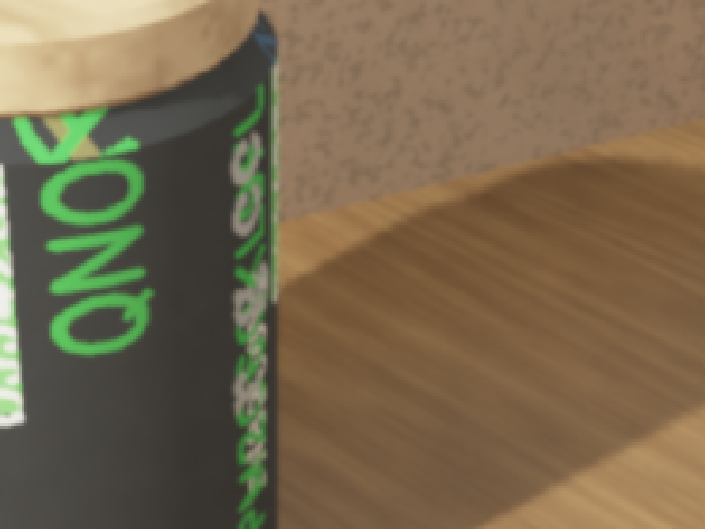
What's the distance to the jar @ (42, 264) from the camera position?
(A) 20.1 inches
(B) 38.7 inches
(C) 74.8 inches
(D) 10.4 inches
D
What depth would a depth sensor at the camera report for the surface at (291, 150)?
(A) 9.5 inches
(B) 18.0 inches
B
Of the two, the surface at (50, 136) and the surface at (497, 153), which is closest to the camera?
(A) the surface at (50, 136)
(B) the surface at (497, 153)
A
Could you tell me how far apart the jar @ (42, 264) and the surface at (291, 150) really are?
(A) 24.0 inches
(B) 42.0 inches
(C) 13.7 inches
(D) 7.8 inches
D
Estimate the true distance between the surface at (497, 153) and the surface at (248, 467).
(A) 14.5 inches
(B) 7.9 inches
B
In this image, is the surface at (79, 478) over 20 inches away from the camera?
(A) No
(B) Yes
A
